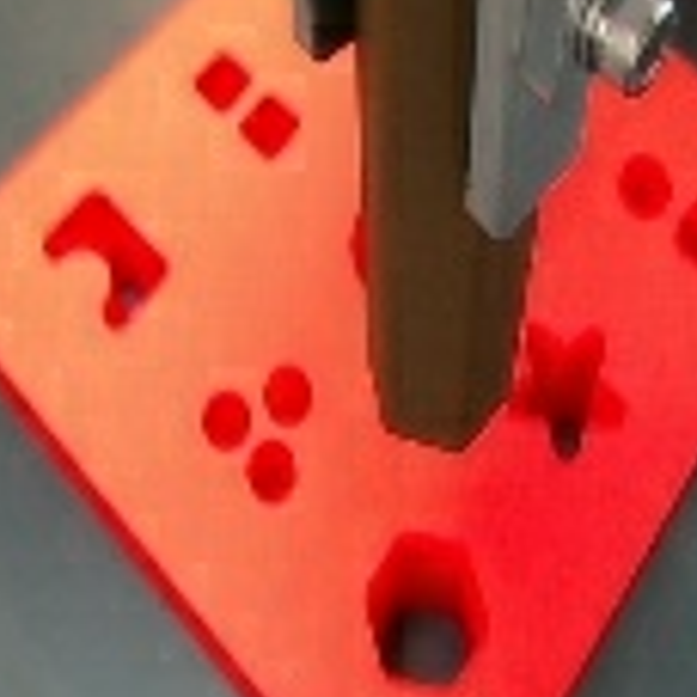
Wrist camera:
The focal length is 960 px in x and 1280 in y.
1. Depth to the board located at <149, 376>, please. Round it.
31 centimetres.
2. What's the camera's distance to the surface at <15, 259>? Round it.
33 centimetres.
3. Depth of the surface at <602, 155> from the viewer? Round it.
34 centimetres.
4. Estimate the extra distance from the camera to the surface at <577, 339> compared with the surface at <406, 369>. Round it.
12 centimetres.
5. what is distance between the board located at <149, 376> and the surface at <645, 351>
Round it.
16 centimetres.
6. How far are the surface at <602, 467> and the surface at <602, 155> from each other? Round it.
9 centimetres.
